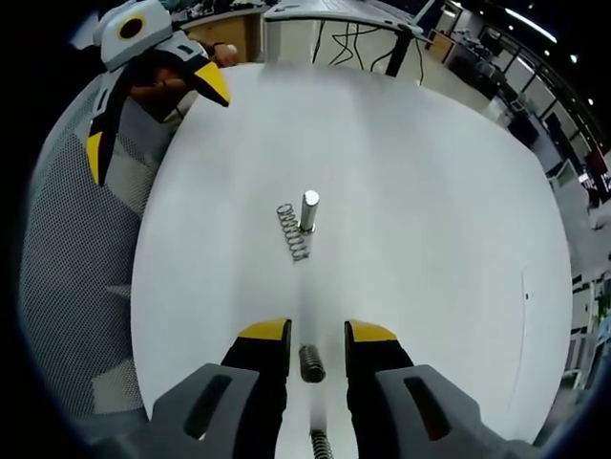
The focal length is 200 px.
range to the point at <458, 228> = 22 centimeters
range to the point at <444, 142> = 27 centimeters
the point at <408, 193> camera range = 22 centimeters
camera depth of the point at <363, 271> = 19 centimeters
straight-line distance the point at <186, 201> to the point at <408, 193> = 26 centimeters
